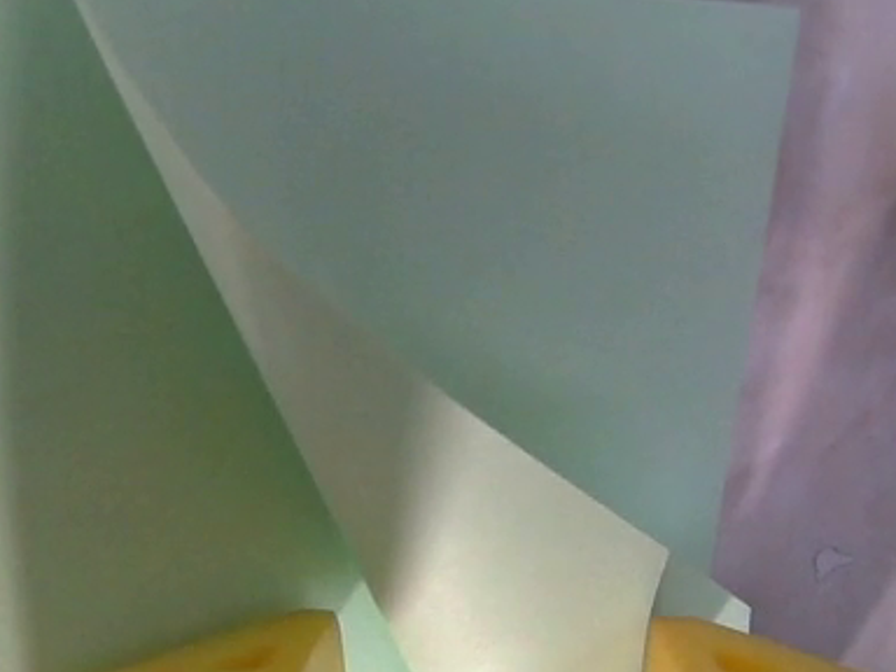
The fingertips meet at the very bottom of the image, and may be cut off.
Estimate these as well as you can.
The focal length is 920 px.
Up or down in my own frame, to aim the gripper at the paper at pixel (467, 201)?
In the gripper frame, pointing straight at the paper at pixel (467, 201) requires the gripper to move up.
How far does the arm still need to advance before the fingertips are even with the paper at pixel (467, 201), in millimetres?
For the fingertips to be even with the paper at pixel (467, 201), the arm must advance 21 millimetres.
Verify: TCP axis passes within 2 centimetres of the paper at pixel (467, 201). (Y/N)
N
